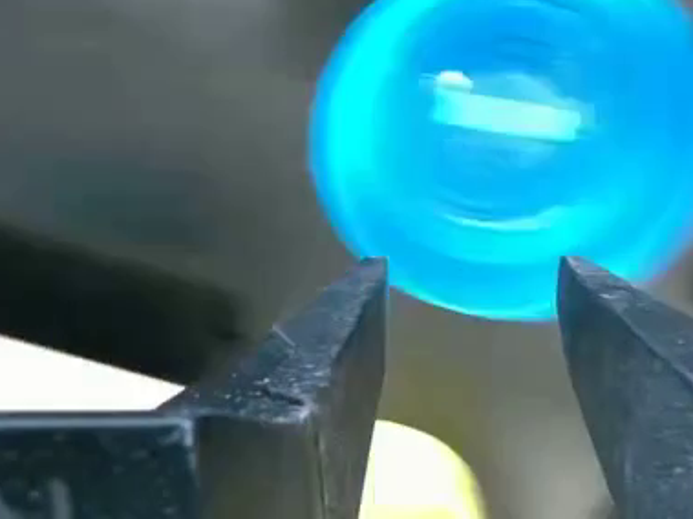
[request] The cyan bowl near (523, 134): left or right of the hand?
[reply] right
